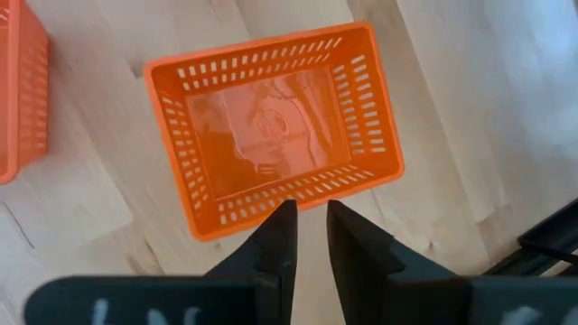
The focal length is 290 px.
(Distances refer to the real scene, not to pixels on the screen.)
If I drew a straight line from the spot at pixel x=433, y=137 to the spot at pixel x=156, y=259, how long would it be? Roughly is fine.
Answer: 281 mm
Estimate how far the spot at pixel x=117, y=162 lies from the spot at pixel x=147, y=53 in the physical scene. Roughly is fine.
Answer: 88 mm
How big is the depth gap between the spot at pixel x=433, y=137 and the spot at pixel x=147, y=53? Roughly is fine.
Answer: 69 mm
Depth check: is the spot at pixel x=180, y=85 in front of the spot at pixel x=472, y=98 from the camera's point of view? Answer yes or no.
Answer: yes
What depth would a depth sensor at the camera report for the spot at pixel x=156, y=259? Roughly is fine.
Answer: 237 mm
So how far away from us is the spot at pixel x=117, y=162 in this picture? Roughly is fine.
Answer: 226 mm
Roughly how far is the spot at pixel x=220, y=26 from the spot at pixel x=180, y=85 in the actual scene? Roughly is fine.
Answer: 67 mm
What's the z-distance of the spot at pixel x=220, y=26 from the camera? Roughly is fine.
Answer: 239 mm
